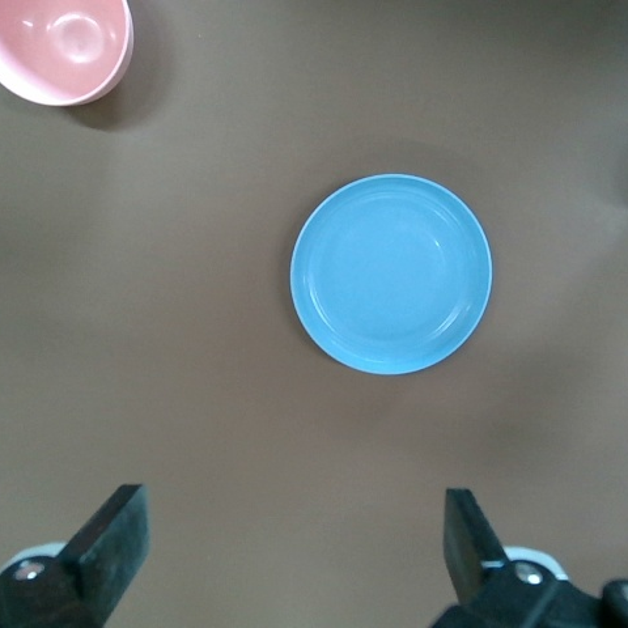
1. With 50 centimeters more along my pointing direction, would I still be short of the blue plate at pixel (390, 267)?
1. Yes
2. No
2
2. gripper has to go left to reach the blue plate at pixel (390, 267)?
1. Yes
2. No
2
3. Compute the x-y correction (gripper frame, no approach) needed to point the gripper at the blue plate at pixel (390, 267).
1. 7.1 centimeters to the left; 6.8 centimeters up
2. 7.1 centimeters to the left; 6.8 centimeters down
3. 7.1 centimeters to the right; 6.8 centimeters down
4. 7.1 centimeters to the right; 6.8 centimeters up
4
